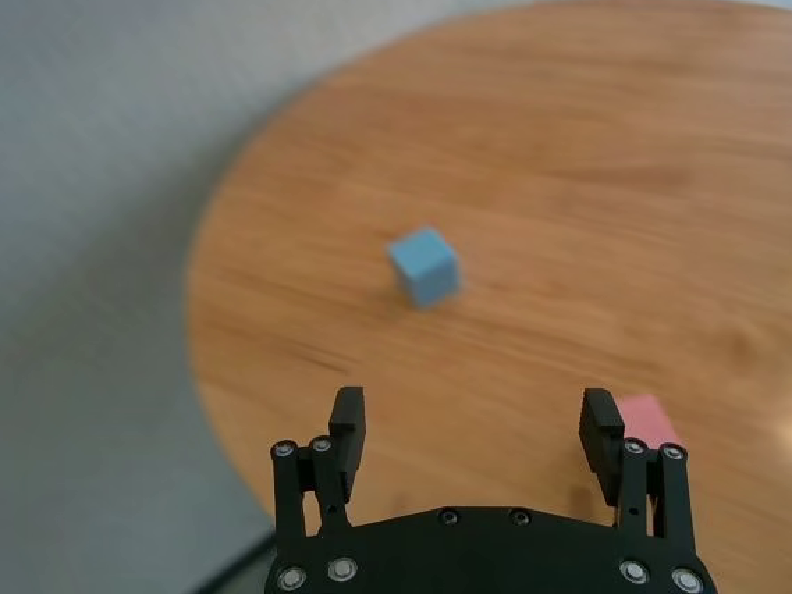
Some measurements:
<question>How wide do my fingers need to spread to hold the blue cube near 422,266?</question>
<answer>To fit around the blue cube near 422,266, the fingers should spread 3.6 cm.</answer>
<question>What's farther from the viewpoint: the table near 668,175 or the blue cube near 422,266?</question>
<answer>Between the table and the blue cube near 422,266, the greater distance from the camera belongs to the table.</answer>
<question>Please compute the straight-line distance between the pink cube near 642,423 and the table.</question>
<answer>A string stretched from the pink cube near 642,423 to the table would measure 20.9 cm.</answer>
